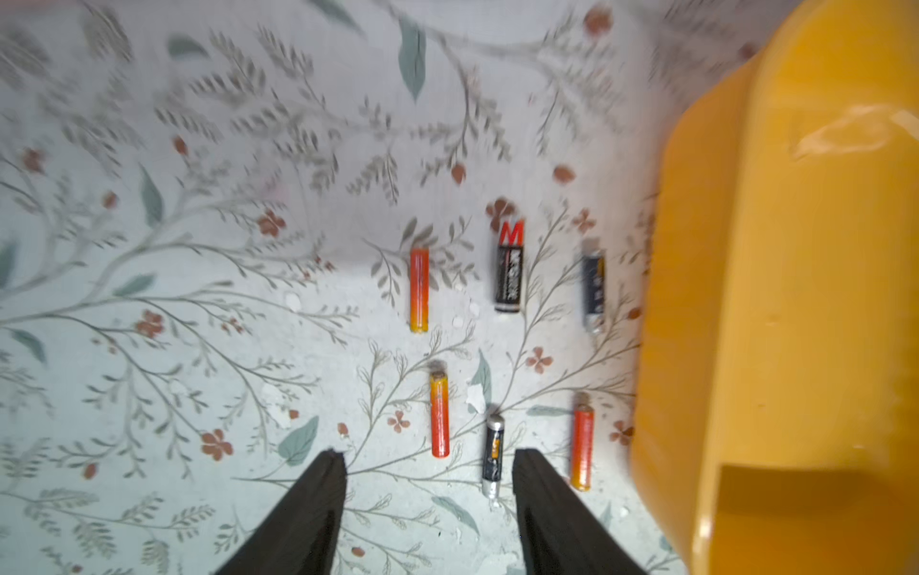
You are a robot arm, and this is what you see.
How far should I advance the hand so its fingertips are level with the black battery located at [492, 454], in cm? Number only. 5.9
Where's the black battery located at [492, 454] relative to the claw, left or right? right
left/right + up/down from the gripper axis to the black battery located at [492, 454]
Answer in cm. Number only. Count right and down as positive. 3.1, 7.5
